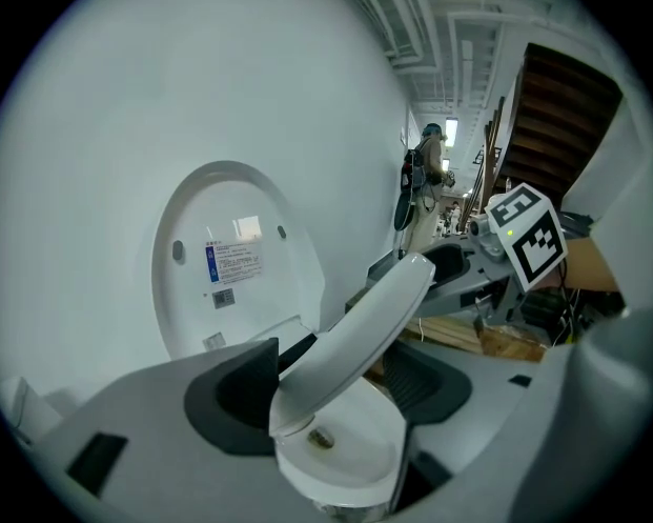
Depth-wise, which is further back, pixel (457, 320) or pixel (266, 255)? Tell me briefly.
Pixel (457, 320) is the more distant one.
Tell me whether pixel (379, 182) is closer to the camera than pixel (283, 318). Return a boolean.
false
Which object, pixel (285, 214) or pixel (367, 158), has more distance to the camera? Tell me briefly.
Pixel (367, 158) is the farther one.
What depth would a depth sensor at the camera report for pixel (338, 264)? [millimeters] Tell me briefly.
I'd say 947 mm.
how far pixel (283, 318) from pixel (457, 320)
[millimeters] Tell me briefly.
I'd say 1242 mm.
